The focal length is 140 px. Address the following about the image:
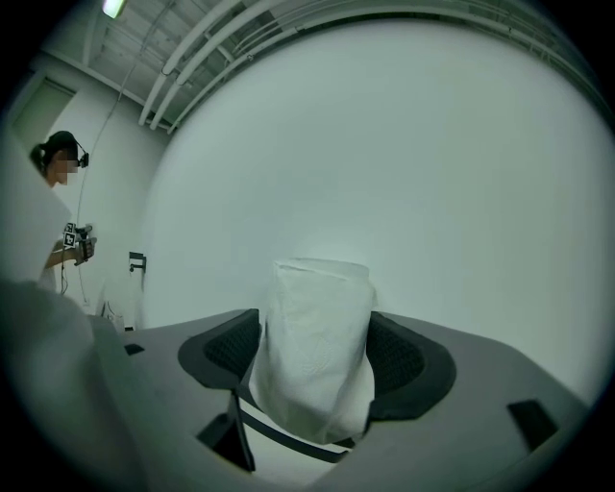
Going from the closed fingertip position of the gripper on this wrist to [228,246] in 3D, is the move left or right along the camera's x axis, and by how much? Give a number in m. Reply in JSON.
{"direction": "left", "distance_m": 0.132}

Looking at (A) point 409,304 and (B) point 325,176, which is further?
(B) point 325,176

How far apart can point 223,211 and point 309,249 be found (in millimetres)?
198

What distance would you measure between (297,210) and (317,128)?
0.503ft

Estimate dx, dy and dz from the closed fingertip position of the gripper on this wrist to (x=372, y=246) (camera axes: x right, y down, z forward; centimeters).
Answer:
(7.5, -5.1, 3.9)

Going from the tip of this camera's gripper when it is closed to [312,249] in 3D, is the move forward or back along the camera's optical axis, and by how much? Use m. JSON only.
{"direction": "forward", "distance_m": 0.066}

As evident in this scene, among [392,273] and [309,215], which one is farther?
[309,215]

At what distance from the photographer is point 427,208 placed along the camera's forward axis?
0.417 feet

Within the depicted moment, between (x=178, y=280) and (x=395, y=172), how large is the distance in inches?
18.93

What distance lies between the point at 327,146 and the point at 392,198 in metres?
0.12

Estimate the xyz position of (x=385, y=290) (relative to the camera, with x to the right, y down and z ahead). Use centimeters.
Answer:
(7.9, 4.7, 13.3)

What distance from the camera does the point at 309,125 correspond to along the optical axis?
21.3 cm

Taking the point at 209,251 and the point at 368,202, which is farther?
the point at 209,251

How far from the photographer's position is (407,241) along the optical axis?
0.13m

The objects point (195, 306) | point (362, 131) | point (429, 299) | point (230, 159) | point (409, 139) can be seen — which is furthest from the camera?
point (230, 159)

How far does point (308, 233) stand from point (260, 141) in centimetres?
23.8

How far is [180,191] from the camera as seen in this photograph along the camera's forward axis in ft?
1.22

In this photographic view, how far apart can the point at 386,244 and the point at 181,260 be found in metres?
0.42

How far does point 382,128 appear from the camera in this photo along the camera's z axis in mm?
159

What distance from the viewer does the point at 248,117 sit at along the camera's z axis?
1.015 feet

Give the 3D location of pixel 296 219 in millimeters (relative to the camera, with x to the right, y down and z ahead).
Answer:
(-15, -33, 189)

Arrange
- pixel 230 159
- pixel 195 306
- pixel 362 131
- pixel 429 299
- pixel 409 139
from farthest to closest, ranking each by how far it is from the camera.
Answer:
1. pixel 230 159
2. pixel 195 306
3. pixel 362 131
4. pixel 409 139
5. pixel 429 299

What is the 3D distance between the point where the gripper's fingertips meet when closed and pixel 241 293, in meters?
0.14

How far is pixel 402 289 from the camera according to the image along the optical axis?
0.13 meters

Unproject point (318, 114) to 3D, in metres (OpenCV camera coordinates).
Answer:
(0.019, -0.234, 0.210)

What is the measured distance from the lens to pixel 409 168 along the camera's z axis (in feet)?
0.46

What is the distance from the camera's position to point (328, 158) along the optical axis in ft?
0.61
